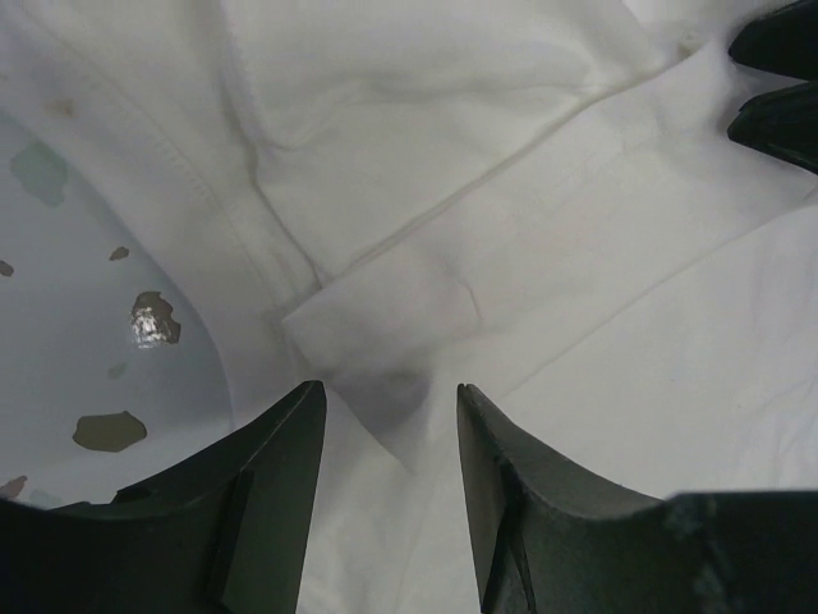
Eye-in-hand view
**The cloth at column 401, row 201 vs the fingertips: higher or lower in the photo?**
Higher.

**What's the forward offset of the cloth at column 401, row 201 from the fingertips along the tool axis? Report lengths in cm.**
About 5.1 cm.

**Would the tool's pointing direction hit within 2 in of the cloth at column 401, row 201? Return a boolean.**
True

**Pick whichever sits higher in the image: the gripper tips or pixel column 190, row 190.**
Pixel column 190, row 190.

